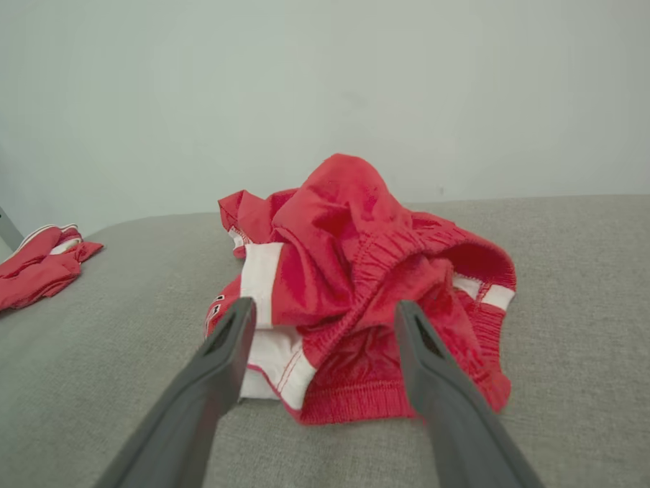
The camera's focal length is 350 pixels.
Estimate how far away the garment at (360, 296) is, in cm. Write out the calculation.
Real span ≈ 12.8 cm
Edges: (360, 159), (360, 419)
Apparent span = 419 − 159 = 260 px
Depth = focal length × real span ÷ apparent span = 350 × 12.8 ÷ 260 = 17.2 cm
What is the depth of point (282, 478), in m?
0.15
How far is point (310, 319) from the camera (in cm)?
15.0
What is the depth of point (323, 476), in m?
0.15
